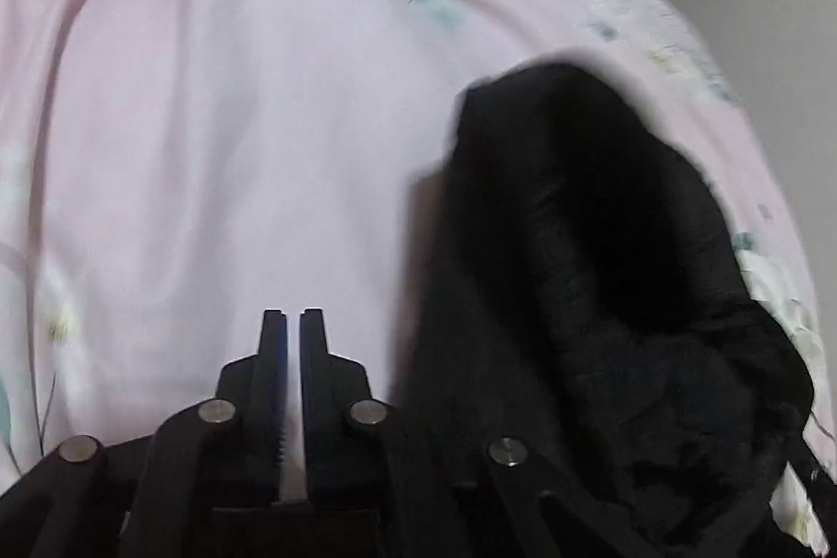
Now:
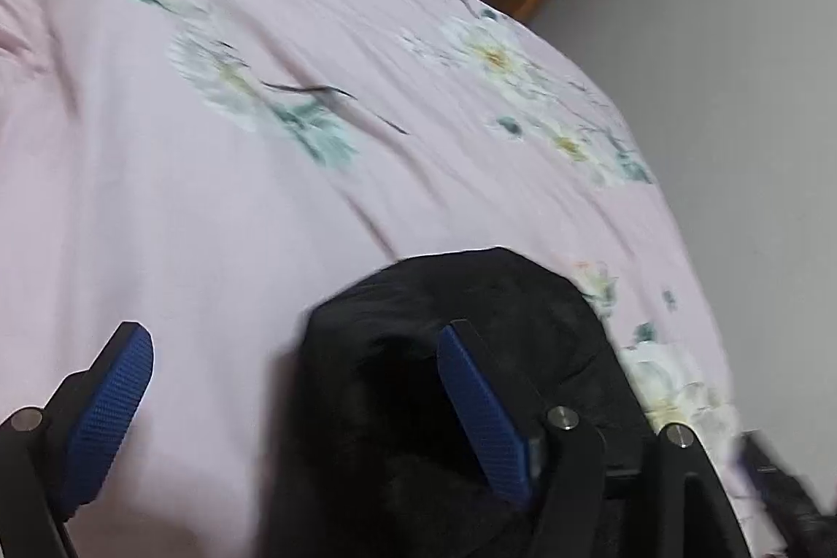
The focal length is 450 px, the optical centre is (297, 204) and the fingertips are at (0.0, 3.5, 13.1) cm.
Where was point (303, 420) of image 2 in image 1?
[465, 215]
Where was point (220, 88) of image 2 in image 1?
out of view
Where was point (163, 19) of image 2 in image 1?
out of view
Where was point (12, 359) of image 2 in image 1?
[104, 179]
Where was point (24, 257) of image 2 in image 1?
[126, 81]
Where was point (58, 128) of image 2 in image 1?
out of view
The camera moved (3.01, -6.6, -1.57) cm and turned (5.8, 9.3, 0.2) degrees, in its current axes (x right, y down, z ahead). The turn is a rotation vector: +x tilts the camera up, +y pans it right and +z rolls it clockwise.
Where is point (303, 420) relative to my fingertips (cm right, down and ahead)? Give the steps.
Same point in image 1: (465, 215)
Lens distortion: too large to triangulate
Depth by eye ≈ 17.5 cm
Right of the camera ≈ 0.2 cm
Down from the camera ≈ 9.1 cm
From the fingertips = (right, down, depth) − fingertips = (0.2, 9.1, 17.5) − (0.0, 3.5, 13.1) = (0.2, 5.6, 4.4) cm
Between the fingers? no
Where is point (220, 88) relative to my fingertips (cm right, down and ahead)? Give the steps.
Same point in image 1: out of view, so can't triangulate
Depth by eye ≈ 29.2 cm
Right of the camera ≈ -5.2 cm
Down from the camera ≈ -7.8 cm
From the fingertips = (right, down, depth) − fingertips = (-5.2, -7.8, 29.2) − (0.0, 3.5, 13.1) = (-5.2, -11.3, 16.1) cm
Between the fingers? no
